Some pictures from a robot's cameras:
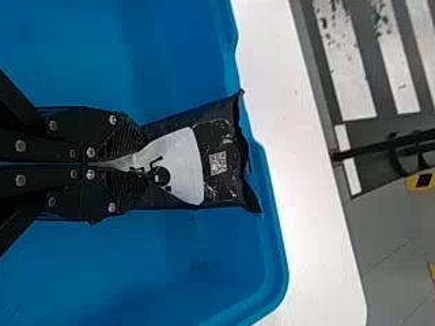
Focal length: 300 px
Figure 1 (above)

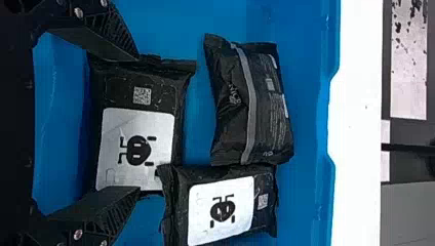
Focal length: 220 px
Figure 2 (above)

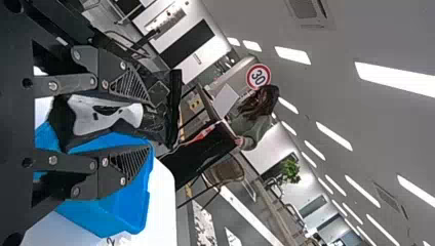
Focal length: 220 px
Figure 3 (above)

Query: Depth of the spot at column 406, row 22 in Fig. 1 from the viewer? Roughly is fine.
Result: 2.6 m
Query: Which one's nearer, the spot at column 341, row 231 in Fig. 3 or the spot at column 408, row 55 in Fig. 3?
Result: The spot at column 408, row 55 in Fig. 3
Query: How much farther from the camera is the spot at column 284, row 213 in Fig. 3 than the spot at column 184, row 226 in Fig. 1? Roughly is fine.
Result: 6.3 m
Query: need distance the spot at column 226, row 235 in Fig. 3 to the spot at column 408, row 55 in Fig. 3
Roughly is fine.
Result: 3.0 m
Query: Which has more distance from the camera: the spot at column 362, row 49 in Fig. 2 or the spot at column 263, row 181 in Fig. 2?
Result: The spot at column 362, row 49 in Fig. 2
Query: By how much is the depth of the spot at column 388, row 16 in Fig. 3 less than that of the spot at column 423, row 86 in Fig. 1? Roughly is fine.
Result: 0.4 m
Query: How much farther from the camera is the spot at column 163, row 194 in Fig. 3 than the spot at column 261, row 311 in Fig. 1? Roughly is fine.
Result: 0.5 m
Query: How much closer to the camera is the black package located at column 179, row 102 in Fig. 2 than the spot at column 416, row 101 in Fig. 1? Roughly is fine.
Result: 2.2 m
